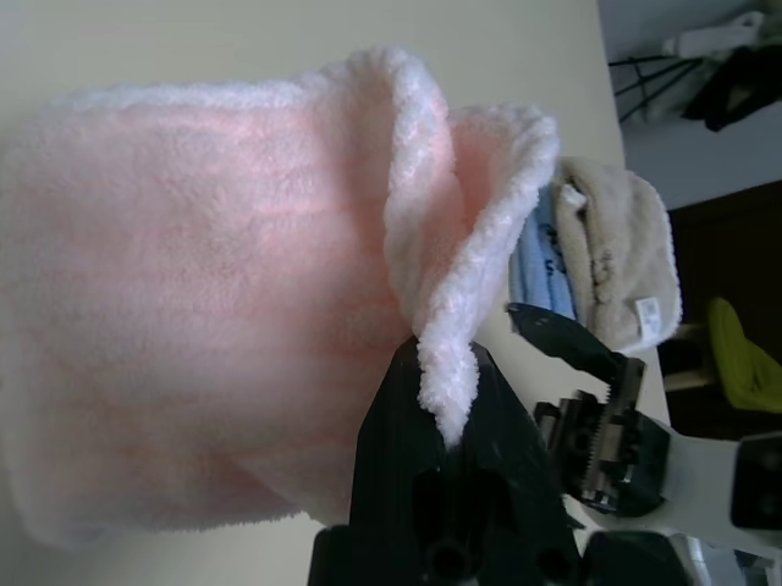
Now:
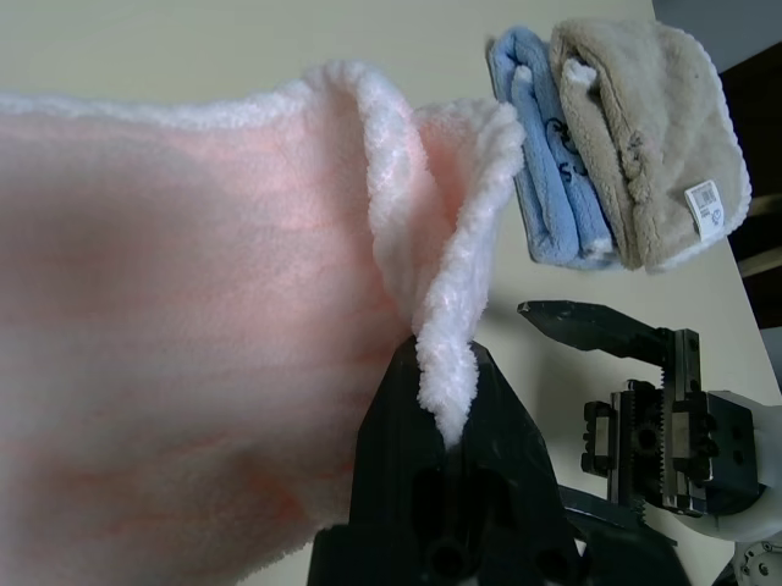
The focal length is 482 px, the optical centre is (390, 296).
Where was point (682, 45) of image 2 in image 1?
[646, 193]
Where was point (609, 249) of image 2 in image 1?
hidden
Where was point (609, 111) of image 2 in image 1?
[590, 230]
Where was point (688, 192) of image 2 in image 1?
[638, 302]
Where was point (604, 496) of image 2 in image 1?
hidden
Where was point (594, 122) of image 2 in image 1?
[578, 235]
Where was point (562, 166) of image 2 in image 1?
[548, 262]
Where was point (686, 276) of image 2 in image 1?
hidden
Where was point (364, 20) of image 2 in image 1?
hidden
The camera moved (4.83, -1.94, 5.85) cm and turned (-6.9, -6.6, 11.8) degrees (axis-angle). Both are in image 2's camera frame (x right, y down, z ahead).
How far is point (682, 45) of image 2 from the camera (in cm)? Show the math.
Match in image 1: (646, 193)
Lens distortion: small
Corrected for the turn = (646, 193) rotated by (6.9, 6.6, -11.8) degrees = (698, 58)
Shift in x = 698 − 682 = 16 px
Pixels from centre = 698 − 390 = 308 px
Depth = (focal length × move right − pixels from centre × move ahead) / shift = (482 × 4.83 − 308 × 5.85) / 16 = (2328.06 − 1801.8) / 16 = 526.26 / 16 = 32.9 cm
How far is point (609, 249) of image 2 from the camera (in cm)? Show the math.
Match in image 1: hidden, so can't triangulate
Estimated depth ≈ 31.0 cm
